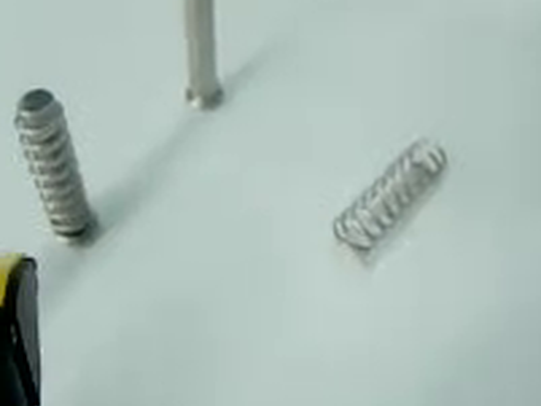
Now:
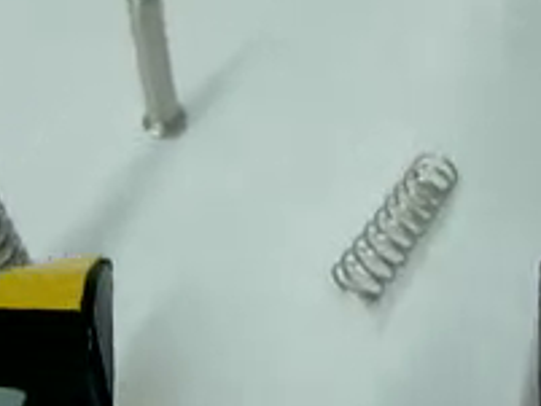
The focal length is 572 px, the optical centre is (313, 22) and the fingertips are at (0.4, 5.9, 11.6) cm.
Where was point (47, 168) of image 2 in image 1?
[101, 129]
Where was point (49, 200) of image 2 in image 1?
[102, 158]
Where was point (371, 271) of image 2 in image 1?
[366, 229]
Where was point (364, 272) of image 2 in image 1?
[359, 229]
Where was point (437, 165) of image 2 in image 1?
[430, 150]
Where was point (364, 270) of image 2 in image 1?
[359, 227]
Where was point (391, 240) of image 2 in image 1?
[384, 205]
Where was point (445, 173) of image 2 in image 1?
[436, 157]
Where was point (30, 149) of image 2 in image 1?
[86, 112]
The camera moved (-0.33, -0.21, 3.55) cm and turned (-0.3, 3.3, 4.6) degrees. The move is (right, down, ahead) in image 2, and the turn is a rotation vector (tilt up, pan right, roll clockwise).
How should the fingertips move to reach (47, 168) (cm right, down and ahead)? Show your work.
Match in image 1: (101, 129)
Lens distortion: too large to triangulate
Depth by eye ≈ 18.4 cm
Right of the camera ≈ -9.5 cm
Down from the camera ≈ 5.2 cm
Offset = (right, down, depth) - fingertips = (-9.5, 5.2, 18.4) - (0.4, 5.9, 11.6) = (-9.9, -0.7, 6.8) cm
Between the fingers? no
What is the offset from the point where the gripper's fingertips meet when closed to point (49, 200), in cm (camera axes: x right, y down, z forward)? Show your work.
Match in image 1: (102, 158)
Lens distortion: too large to triangulate
Depth by eye ≈ 17.1 cm
Right of the camera ≈ -8.9 cm
Down from the camera ≈ 6.0 cm
Offset = (right, down, depth) - fingertips = (-8.9, 6.0, 17.1) - (0.4, 5.9, 11.6) = (-9.3, 0.1, 5.5) cm
Between the fingers? no
